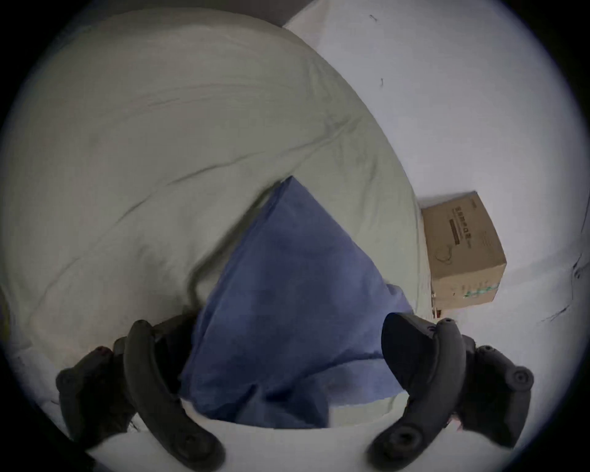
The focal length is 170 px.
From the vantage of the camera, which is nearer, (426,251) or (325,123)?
(325,123)

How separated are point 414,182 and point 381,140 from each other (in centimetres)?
60.2

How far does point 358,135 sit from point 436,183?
0.98 metres

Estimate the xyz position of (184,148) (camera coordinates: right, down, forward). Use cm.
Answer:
(-7.3, -5.8, 9.0)

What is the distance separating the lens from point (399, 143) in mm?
834

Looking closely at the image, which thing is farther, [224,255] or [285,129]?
[285,129]

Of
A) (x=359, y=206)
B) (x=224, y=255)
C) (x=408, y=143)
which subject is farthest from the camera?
(x=408, y=143)

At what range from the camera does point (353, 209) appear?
22.2 centimetres

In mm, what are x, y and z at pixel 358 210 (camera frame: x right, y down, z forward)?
(87, -37, 231)

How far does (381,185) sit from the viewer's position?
0.36 m

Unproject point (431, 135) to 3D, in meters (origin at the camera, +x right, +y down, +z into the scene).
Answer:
(0.792, -0.591, 0.693)

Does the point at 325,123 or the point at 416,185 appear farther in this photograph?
the point at 416,185

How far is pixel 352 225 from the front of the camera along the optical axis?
0.21 metres

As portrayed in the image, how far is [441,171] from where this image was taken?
0.82m

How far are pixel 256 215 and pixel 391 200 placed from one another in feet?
1.30

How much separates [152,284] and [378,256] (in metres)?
0.27

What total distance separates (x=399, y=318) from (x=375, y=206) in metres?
0.25

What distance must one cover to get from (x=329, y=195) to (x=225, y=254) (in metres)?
0.13

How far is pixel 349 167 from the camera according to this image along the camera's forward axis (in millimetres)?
252

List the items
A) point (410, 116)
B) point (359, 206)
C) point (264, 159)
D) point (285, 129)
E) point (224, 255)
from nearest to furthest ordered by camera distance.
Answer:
point (224, 255) → point (264, 159) → point (285, 129) → point (359, 206) → point (410, 116)

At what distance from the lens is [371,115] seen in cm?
72.9

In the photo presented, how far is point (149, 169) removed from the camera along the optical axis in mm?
73

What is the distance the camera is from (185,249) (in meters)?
0.08
